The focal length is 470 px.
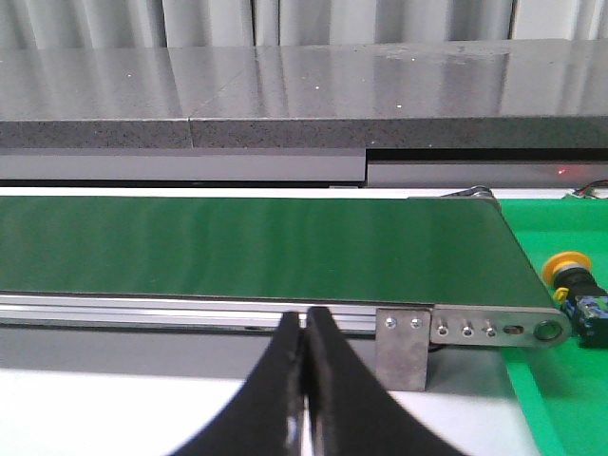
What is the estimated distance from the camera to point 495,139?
1.826ft

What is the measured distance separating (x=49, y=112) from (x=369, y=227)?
0.50 meters

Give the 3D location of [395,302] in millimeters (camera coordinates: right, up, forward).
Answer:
(60, -54, 295)

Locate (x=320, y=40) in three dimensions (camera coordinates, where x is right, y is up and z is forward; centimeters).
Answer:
(5.0, 44.6, 118.6)

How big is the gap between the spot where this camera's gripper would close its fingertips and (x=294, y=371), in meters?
0.03

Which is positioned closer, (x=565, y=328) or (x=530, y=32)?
(x=565, y=328)

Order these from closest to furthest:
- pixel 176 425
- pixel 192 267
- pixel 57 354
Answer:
pixel 176 425
pixel 192 267
pixel 57 354

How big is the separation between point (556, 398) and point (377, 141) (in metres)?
0.35

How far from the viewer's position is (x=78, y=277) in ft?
1.09

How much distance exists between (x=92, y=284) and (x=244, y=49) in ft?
2.94

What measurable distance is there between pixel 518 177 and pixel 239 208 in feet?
1.23

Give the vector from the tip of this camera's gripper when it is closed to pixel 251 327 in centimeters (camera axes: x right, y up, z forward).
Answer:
(-3.6, -4.2, 19.7)

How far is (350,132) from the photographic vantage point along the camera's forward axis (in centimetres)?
57.3

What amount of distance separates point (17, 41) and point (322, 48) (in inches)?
32.34

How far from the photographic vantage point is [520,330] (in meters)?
0.29

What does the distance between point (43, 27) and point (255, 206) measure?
1106mm

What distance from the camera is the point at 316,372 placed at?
0.280 ft

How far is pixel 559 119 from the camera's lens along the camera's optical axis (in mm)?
539

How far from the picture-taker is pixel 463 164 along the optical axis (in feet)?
1.95

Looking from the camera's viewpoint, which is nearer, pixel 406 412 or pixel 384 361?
pixel 406 412

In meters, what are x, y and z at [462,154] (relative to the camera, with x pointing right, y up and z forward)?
(0.206, 0.080, 0.599)

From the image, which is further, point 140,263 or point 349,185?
point 349,185

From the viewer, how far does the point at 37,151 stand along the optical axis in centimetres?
64.0

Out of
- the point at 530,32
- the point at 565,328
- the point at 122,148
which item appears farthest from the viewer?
the point at 530,32

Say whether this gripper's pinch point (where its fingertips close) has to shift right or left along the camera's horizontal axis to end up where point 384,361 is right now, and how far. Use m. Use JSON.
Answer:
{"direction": "right", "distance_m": 0.052}

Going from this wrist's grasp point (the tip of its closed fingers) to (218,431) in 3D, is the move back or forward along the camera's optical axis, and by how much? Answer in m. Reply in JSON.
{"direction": "back", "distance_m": 0.050}

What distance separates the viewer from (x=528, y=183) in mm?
595
